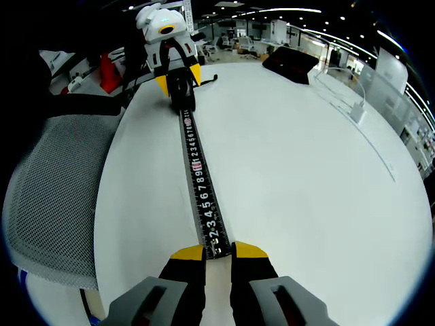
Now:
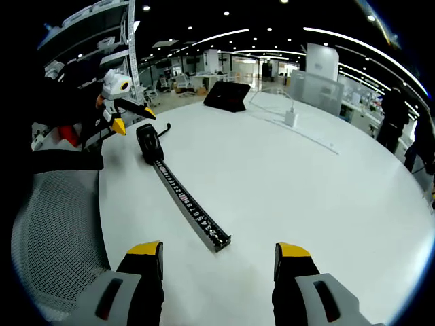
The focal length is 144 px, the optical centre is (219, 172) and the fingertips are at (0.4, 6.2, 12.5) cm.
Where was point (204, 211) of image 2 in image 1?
[215, 196]
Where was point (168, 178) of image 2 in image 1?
[189, 135]
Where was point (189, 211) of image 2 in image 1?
[196, 190]
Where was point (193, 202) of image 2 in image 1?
[207, 176]
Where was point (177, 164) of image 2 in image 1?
[209, 119]
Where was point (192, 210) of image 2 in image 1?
[201, 189]
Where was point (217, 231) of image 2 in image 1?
[219, 233]
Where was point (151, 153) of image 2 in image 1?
[180, 101]
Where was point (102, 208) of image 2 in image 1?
[109, 155]
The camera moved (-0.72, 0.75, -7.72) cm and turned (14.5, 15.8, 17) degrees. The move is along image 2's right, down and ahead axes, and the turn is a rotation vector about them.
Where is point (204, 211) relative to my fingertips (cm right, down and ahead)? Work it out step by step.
Match in image 1: (215, 196)
Lens distortion: small
Corrected for the turn = (215, 196) rotated by (-14.5, -15.8, -17) degrees = (186, 244)
Parallax in y = 244 - 211 = 33 px
Pixels from centre = 244 - 172 = 72 px
Depth = (focal length · move down - pixels from centre · move ahead) / parallax = (144 · 0.75 - 72 · (-7.72)) / 33 = (108 - (-555.84)) / 33 = 663.84 / 33 = 20.1 cm
Right of the camera ≈ -2.1 cm
Down from the camera ≈ 5.6 cm
Offset = (right, down, depth) - fingertips = (-2.1, 5.6, 20.1) - (0.4, 6.2, 12.5) = (-2.5, -0.6, 7.6) cm
Between the fingers? no
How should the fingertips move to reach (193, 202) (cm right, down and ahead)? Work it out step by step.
Match in image 1: (207, 176)
Lens distortion: small
Corrected for the turn = (207, 176) rotated by (-14.5, -15.8, -17) degrees = (172, 225)
Parallax in y = 225 - 202 = 23 px
Pixels from centre = 225 - 172 = 53 px
Depth = (focal length · move down - pixels from centre · move ahead) / parallax = (144 · 0.75 - 53 · (-7.72)) / 23 = (108 - (-409.16)) / 23 = 517.16 / 23 = 22.5 cm
Right of the camera = (x - centre x) · depth / focal length = (193 - 219) · 22.5 / 144 = -4.1 cm
Down from the camera = (y - centre y) · depth / focal length = (202 - 172) · 22.5 / 144 = 4.7 cm
Offset = (right, down, depth) - fingertips = (-4.1, 4.7, 22.5) - (0.4, 6.2, 12.5) = (-4.5, -1.5, 10.0) cm
Between the fingers? no
